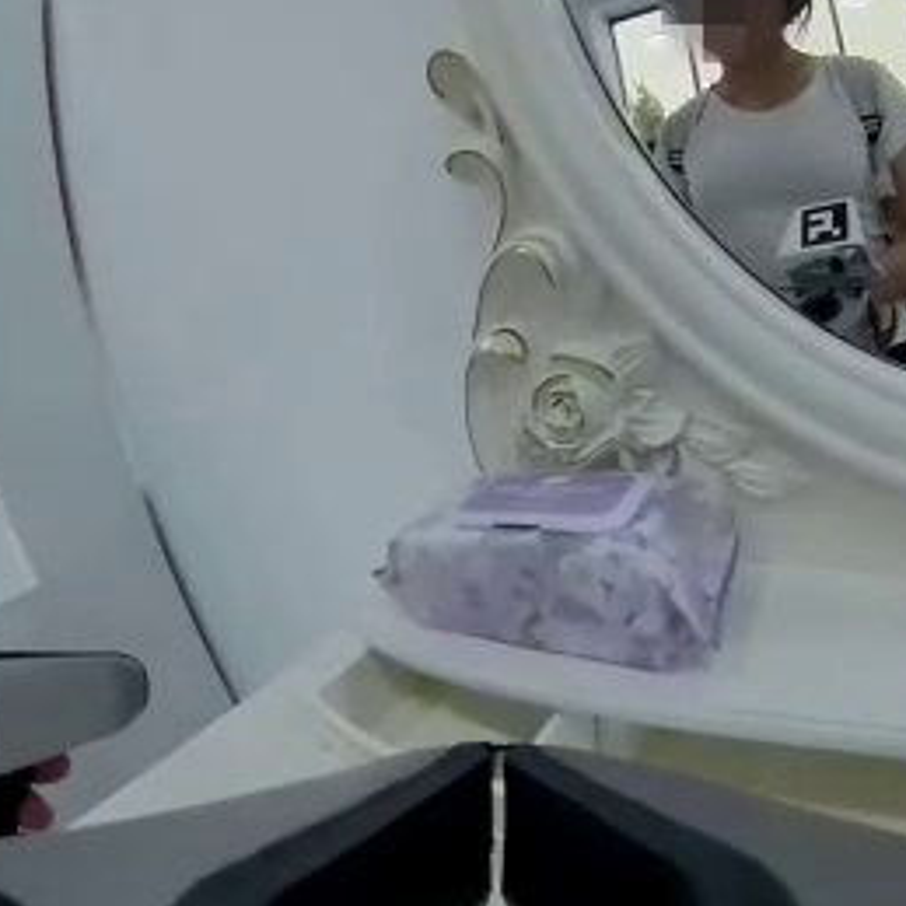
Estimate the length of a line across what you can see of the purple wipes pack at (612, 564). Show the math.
True span ≈ 15.7 cm
Endpoints: (408, 527), (729, 585)
Span in pixels = sqrt((729 - 408)^2 + (585 - 527)^2) = 326 px
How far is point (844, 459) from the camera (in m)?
0.231
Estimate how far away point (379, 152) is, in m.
0.359
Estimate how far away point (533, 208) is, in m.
0.278
